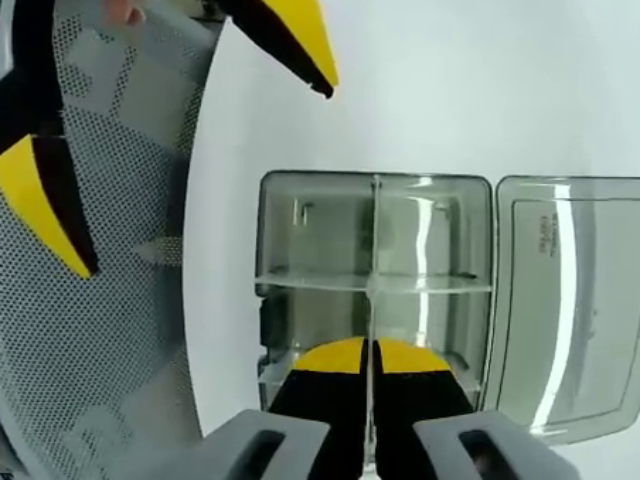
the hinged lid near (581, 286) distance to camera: 12 cm
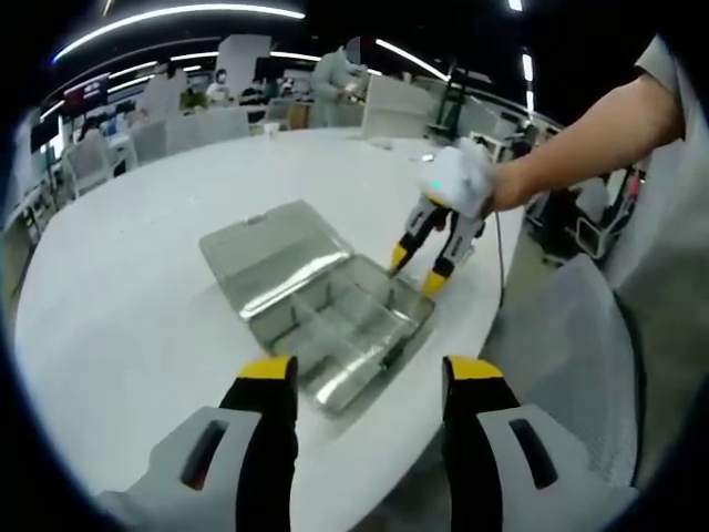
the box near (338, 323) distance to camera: 26 cm
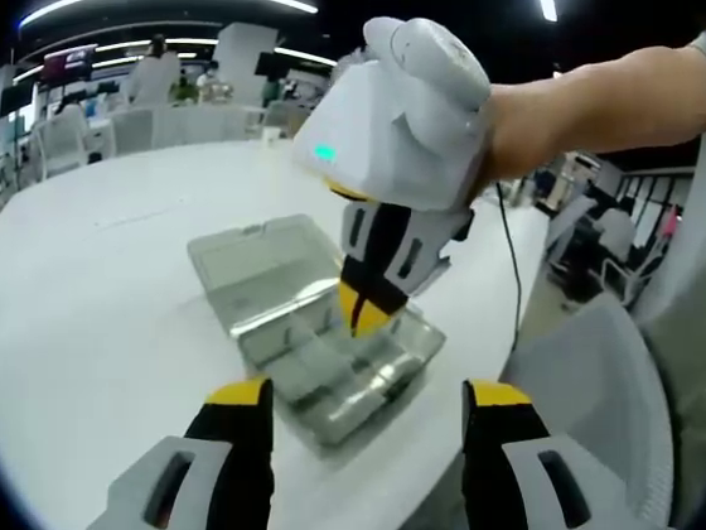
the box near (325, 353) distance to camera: 26 cm
